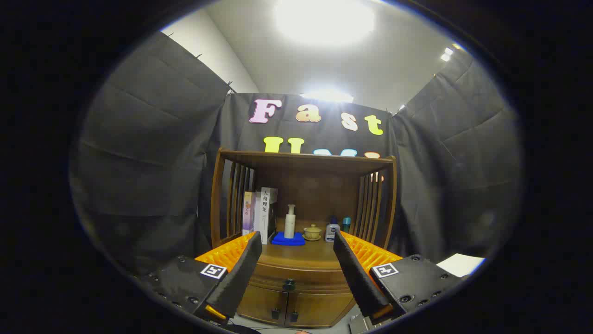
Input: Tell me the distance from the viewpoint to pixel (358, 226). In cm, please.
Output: 65.0
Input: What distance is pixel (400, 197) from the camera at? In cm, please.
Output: 95.4
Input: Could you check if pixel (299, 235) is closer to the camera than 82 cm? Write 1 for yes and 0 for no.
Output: 1
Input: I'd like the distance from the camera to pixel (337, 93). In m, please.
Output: 2.395
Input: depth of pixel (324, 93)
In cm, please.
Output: 242.1
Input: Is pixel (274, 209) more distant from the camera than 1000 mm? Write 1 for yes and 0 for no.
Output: 0
